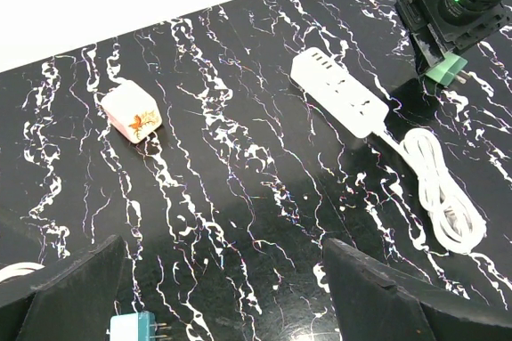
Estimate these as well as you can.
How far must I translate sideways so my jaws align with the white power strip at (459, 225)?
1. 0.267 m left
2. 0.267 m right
2.
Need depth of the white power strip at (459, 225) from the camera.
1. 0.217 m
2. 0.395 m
2.
